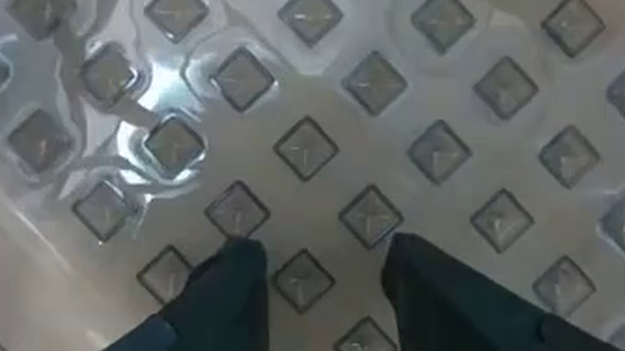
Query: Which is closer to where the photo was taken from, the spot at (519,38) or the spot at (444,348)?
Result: The spot at (444,348)
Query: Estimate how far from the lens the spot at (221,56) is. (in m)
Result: 0.113m
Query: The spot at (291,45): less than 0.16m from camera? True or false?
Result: True
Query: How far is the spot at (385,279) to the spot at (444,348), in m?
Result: 0.032m
